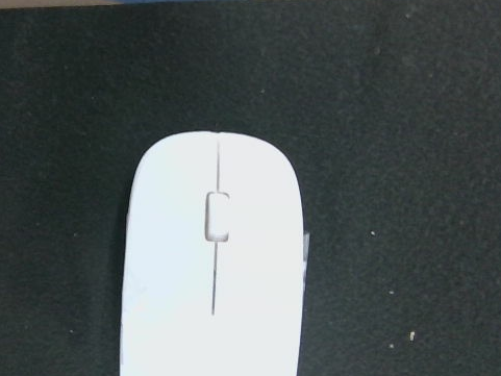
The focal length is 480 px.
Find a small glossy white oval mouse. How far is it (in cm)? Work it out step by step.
Pixel: (214, 284)
Opposite edges: (125, 267), (303, 272)
Apparent size = √((303 - 125)² + (272 - 267)²) = 178 px
Physical size ≈ 5.8 cm
Depth = focal length · physical size / apparent size = 480 · 5.8 / 178 = 15.6 cm
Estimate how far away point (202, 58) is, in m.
0.168
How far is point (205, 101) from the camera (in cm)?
16.9
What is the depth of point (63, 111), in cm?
16.9
